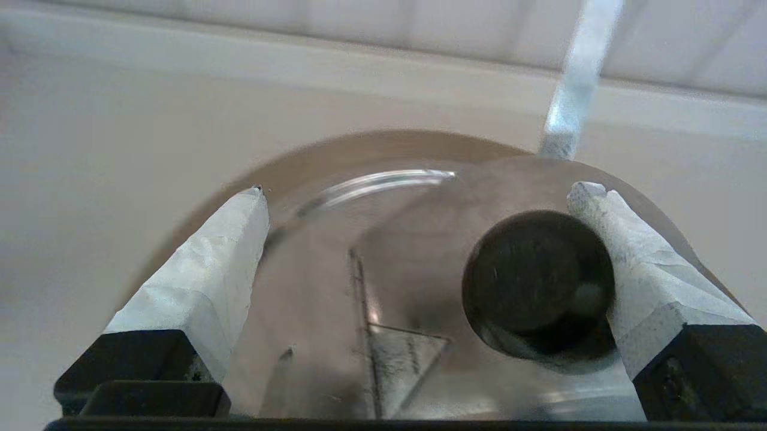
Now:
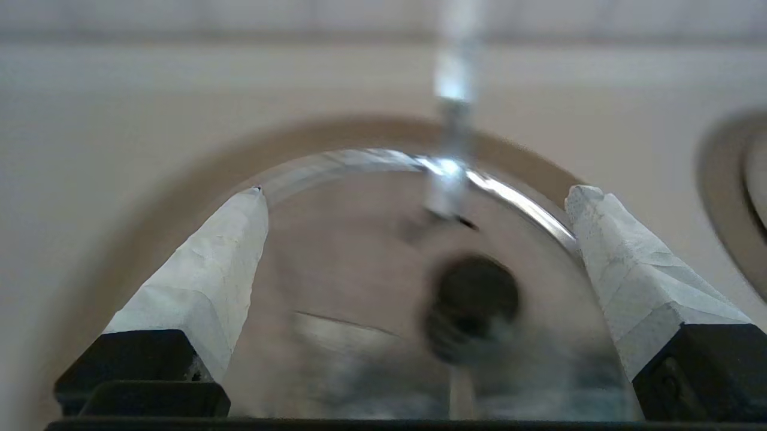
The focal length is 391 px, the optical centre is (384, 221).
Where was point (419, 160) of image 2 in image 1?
moved
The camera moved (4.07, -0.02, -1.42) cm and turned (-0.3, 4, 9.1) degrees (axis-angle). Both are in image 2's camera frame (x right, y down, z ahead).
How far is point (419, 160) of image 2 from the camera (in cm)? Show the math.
Same point in image 1: it moved, so can't triangulate
Estimated depth ≈ 26.2 cm
